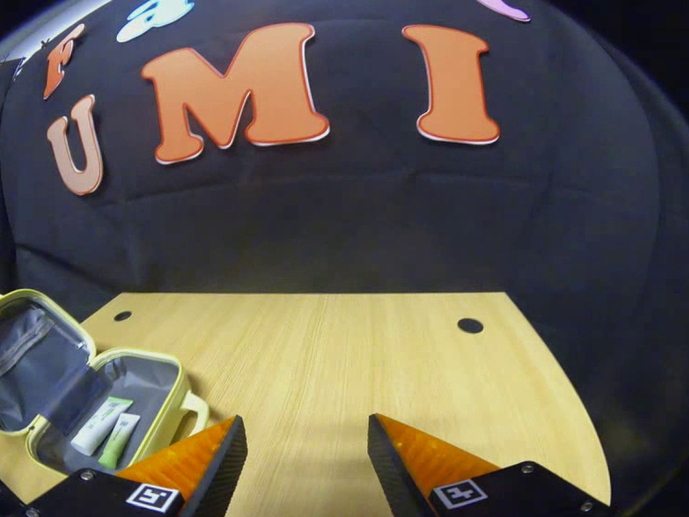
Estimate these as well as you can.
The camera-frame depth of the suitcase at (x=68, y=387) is 254 mm.
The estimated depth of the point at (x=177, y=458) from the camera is 79 mm.
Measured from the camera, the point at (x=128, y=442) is 244 mm away.
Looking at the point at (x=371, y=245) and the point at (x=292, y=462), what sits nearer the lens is the point at (x=292, y=462).
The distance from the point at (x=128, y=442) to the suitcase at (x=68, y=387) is 143 mm.
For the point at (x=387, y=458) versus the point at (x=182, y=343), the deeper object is the point at (x=182, y=343).
